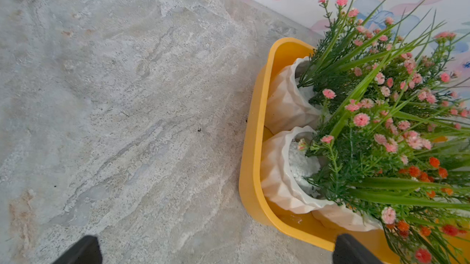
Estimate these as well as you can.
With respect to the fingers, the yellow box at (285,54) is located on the right.
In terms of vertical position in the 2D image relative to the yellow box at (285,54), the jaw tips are further down.
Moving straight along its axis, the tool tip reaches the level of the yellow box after 11.1 inches.
